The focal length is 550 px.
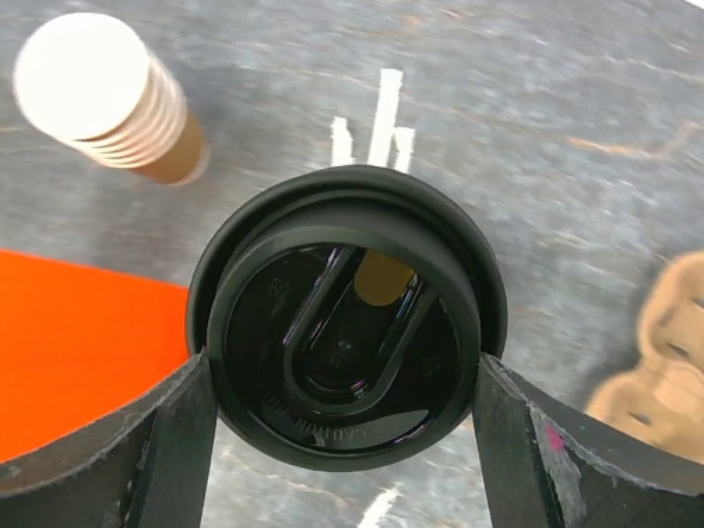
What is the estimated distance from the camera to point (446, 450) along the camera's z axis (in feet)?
1.511

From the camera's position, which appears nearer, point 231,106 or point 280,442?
point 280,442

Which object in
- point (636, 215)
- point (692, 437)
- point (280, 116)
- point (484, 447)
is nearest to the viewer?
point (484, 447)

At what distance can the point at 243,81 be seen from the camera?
536 millimetres

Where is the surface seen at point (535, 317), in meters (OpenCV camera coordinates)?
(0.159, 0.047, 0.471)

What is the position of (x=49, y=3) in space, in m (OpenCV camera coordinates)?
(-0.311, -0.267, 0.572)

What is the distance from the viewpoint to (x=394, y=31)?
528mm

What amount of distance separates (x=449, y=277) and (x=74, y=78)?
349mm

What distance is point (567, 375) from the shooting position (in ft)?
1.512

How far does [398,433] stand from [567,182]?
406mm

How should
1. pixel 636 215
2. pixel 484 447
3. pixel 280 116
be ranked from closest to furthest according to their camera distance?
pixel 484 447 → pixel 636 215 → pixel 280 116

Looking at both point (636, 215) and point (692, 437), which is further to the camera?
point (636, 215)

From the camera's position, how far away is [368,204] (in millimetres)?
139

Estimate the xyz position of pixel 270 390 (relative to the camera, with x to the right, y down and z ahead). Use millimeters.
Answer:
(-22, 34, 145)

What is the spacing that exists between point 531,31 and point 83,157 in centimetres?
44.5

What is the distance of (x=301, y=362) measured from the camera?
0.473 ft

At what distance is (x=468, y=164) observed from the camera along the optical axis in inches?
19.68

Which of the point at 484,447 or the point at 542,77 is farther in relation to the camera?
the point at 542,77

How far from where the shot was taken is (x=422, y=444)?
145 mm

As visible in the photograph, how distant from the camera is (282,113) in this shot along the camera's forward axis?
52.6cm

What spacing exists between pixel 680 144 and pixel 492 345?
0.441 meters

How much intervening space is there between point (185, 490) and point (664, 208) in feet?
1.595

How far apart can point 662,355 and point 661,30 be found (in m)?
0.298
